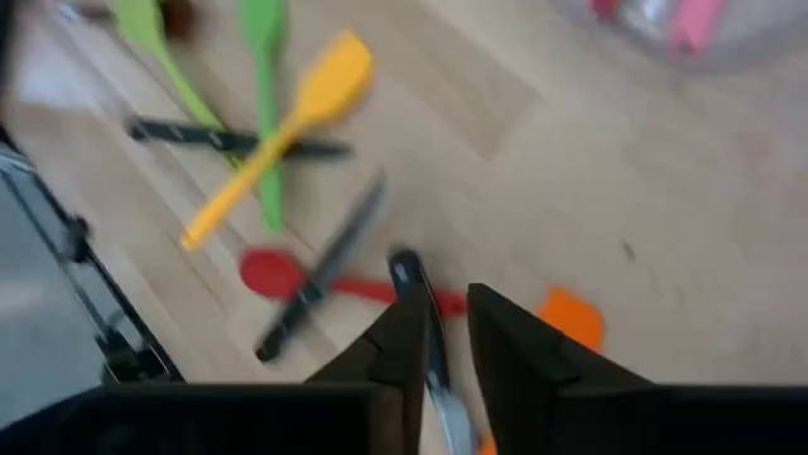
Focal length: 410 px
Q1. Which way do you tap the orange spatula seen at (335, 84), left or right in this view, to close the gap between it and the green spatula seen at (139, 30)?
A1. left

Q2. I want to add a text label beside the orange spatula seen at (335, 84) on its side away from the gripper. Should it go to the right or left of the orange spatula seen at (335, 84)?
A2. left

